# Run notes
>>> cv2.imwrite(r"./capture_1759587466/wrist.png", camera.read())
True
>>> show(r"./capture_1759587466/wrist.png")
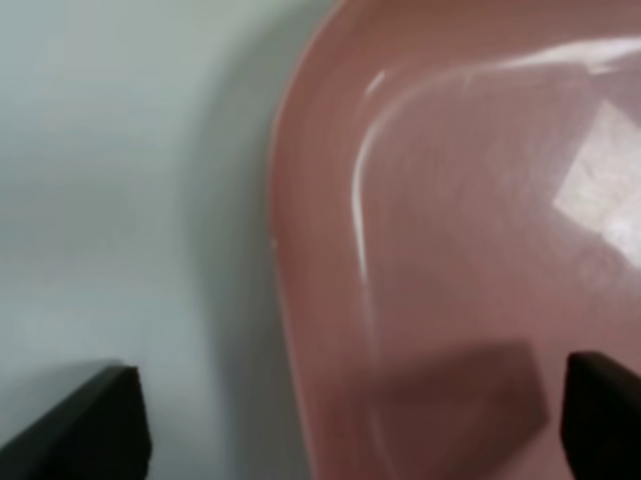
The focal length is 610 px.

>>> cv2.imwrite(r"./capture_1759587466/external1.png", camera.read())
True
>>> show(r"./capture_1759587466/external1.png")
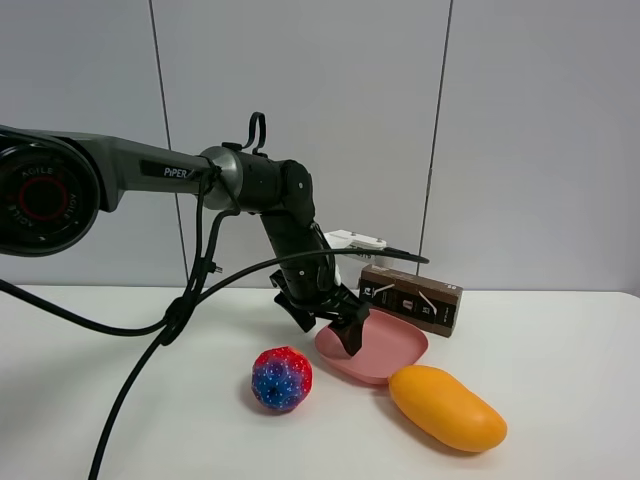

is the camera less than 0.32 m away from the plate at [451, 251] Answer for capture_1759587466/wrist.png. yes
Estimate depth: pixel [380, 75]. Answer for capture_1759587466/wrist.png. 0.130 m
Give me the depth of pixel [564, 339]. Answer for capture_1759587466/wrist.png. 0.133 m
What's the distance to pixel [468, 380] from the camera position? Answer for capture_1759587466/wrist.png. 0.131 m
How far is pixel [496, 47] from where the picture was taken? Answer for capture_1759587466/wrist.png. 0.131 m
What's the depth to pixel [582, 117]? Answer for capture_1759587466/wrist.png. 0.134 m
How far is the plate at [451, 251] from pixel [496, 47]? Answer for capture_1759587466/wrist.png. 0.045 m
